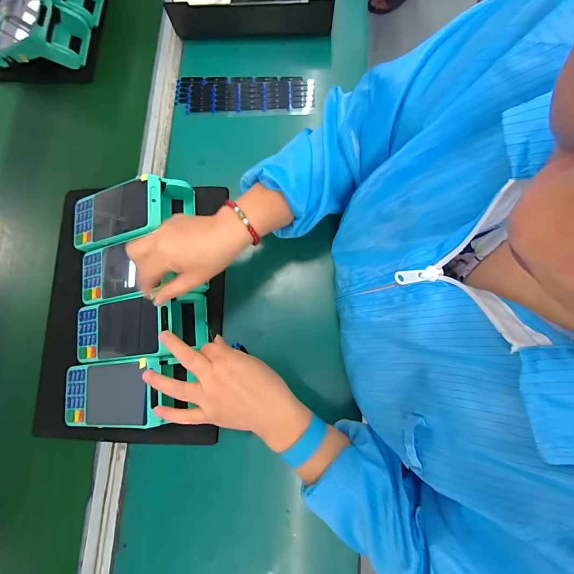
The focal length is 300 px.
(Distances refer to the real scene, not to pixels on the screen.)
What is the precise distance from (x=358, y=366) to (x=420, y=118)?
226 mm

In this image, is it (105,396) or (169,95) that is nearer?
(105,396)

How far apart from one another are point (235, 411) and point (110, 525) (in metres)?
0.27

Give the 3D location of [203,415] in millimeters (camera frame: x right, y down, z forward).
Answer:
(-85, 131, 305)

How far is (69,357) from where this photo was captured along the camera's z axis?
1.299ft

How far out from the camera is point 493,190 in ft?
0.61

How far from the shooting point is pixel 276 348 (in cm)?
41.5

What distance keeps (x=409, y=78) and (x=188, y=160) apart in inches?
12.92

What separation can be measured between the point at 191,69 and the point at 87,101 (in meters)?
0.18

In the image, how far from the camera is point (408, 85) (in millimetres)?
248

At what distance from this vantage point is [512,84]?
0.558 ft

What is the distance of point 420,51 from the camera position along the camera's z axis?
243 millimetres

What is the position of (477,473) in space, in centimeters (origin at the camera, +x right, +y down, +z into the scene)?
(12.8, 12.4, 20.0)

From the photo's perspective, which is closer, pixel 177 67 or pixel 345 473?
pixel 345 473

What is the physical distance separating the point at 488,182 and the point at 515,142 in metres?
0.04

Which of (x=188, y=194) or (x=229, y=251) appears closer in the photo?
(x=229, y=251)

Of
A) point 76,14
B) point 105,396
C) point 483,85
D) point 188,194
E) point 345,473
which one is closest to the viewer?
point 483,85

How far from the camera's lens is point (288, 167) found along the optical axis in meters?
0.32

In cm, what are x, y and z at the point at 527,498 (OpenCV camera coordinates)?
(13.9, 12.2, 17.3)

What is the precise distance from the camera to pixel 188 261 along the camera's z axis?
0.30m

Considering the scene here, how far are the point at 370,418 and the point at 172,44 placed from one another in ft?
2.06

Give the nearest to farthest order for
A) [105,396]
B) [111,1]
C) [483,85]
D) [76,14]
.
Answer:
[483,85] < [105,396] < [76,14] < [111,1]

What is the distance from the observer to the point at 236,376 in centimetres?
30.9
